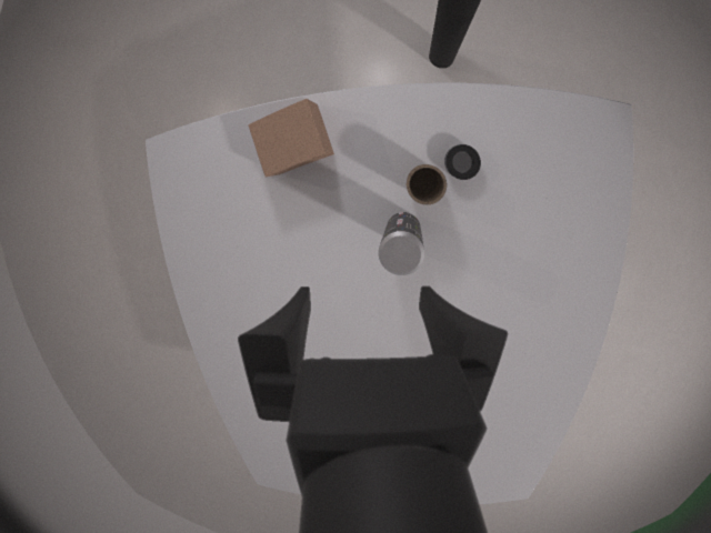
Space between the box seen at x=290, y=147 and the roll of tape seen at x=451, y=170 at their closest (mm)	165
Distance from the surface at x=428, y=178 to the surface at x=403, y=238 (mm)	148
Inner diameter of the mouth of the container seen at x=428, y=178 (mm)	45
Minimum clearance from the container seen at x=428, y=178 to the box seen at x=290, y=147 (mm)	115
